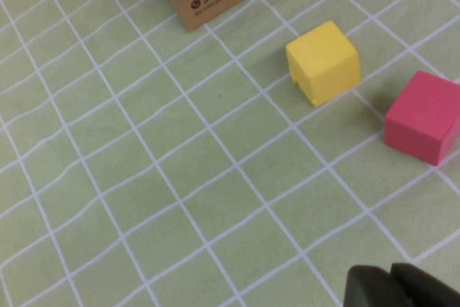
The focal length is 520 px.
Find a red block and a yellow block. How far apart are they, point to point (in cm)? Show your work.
Red block: pixel (423, 116), depth ≈ 30.4 cm
Yellow block: pixel (323, 62), depth ≈ 34.2 cm
Difference across the image ≈ 6.1 cm
Depth difference = 34.2 − 30.4 = 3.8 cm
Total distance = √(difference across the image² + depth difference²) = √(6.1² + 3.8²) = 7.2 cm
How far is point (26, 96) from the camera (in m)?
0.465
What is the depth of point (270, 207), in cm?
34.4
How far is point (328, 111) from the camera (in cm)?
36.3
